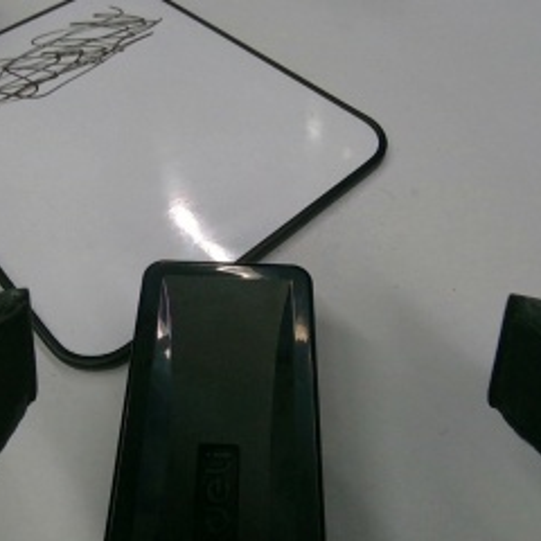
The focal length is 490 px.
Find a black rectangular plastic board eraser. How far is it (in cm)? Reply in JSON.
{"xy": [217, 479], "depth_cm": 11.2}
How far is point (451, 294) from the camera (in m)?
0.168
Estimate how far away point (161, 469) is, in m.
0.114
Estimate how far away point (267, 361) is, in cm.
12.7
